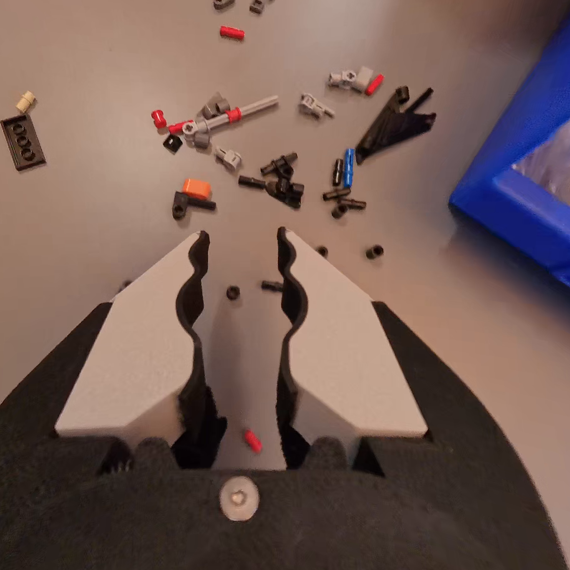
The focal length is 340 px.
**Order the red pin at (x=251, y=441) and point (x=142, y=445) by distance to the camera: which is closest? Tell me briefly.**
Going with point (x=142, y=445).

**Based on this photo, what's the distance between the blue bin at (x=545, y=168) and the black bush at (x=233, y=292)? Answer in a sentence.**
I'd say 6.9 inches.

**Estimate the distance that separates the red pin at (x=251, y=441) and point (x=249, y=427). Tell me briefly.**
0.3 inches or so.

